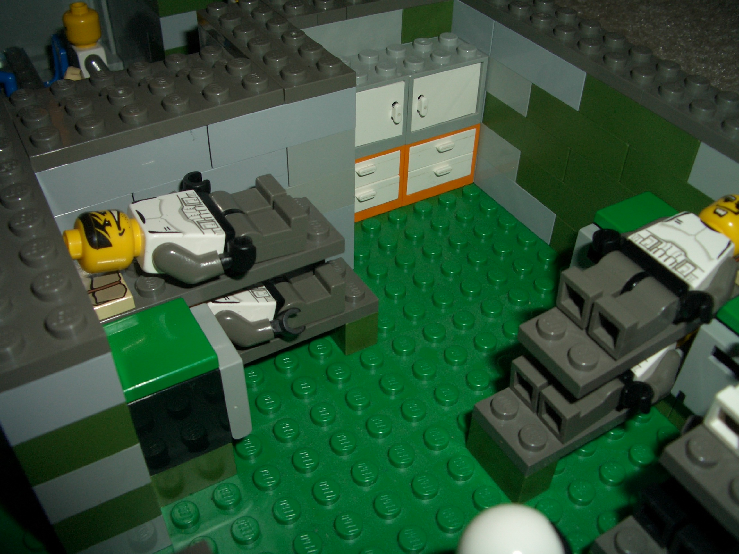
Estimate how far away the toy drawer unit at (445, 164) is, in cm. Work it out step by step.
Opposite edges: (479, 124), (402, 205)
Actual size ≈ 3.1 cm
Apparent size = √((479 − 402)² + (205 − 124)²) = 112 px
Focal length ≈ 750 px
Distance = focal length × actual size ÷ apparent size = 750 × 3.1 ÷ 112 = 20.8 cm
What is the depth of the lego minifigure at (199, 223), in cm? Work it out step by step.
Opposite edges: (81, 268), (292, 198)
Actual size ≈ 3.9 cm
Apparent size = √((292 − 81)² + (268 − 198)²) = 222 px
Distance = focal length × actual size ÷ apparent size = 750 × 3.9 ÷ 222 = 13.2 cm
